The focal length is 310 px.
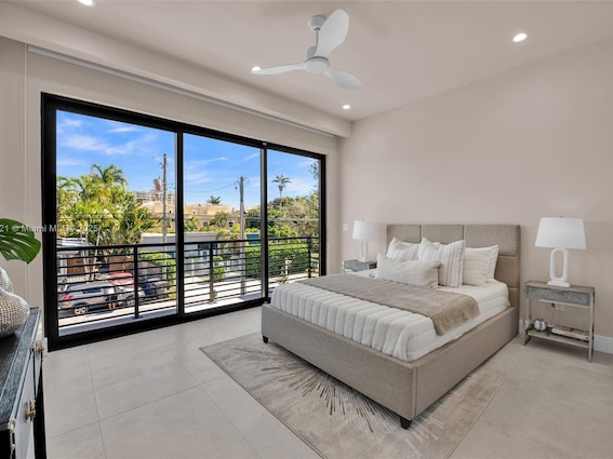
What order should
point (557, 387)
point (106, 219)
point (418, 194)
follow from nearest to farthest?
point (557, 387) < point (106, 219) < point (418, 194)

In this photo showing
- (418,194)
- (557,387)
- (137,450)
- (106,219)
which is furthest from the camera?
(418,194)

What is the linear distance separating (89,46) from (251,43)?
1.42 metres

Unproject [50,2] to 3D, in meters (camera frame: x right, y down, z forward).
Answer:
(-1.98, -1.75, 2.39)

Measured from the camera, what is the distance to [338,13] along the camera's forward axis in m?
2.07

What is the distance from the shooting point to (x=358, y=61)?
10.6 ft

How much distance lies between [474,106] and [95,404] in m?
4.68

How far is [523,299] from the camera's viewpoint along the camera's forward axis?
3.42 meters

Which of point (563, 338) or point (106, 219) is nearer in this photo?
point (563, 338)

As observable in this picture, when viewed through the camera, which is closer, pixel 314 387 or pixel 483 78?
pixel 314 387

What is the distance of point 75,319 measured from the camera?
11.3ft

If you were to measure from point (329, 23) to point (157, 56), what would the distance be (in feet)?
6.34

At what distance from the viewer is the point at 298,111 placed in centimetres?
440

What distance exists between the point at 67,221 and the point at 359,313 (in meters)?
3.01

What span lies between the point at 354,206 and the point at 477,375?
3213 millimetres

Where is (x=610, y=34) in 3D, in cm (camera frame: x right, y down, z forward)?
(274, -177, 280)

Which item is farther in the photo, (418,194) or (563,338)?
(418,194)

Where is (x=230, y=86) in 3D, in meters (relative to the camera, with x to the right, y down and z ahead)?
(-0.90, -1.69, 3.67)

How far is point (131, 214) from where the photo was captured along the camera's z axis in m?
3.58

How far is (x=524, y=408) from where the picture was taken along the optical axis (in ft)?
6.84

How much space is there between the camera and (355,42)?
2.89 meters

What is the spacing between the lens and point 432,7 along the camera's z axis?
2400mm

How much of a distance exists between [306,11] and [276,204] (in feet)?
9.03
